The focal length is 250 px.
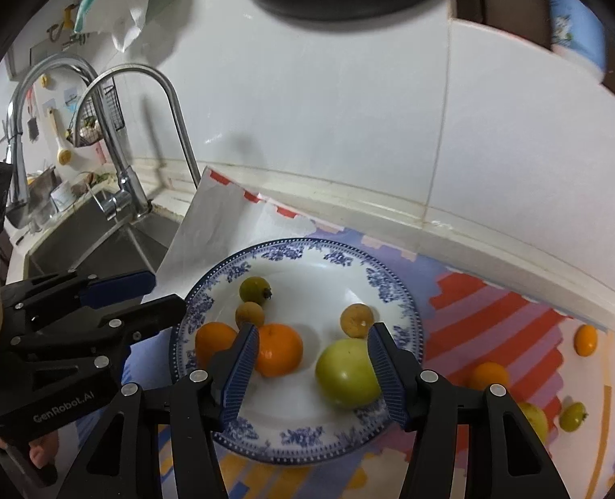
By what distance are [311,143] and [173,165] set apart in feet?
1.058

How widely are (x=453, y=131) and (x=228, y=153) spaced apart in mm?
288

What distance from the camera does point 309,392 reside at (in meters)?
0.162

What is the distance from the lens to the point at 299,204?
0.977ft

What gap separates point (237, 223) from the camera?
11.33 inches

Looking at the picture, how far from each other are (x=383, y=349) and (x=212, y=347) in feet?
0.414

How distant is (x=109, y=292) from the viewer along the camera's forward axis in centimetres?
12.2

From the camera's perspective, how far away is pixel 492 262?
20.0 cm

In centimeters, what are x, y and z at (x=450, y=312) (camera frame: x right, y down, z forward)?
(13.6, 5.8, 20.3)

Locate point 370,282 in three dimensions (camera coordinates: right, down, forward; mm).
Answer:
(59, 31, 227)

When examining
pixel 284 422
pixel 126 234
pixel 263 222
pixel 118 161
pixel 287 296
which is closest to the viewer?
pixel 284 422

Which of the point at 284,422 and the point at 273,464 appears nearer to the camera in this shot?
the point at 273,464

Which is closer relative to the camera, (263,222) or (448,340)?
(448,340)

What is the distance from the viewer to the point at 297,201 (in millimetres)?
297

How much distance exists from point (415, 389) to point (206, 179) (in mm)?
257

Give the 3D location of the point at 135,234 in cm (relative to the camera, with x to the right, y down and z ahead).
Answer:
(-31.9, -3.1, 38.3)

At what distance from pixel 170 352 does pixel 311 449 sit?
0.460 feet

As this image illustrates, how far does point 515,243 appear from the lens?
18.6 centimetres

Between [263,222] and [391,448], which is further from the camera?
[263,222]

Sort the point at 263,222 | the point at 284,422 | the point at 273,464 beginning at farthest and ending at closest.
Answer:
the point at 263,222 → the point at 284,422 → the point at 273,464

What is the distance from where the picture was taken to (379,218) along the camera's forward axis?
9.89 inches

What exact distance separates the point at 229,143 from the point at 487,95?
31.3cm

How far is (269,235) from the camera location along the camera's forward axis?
0.284 metres
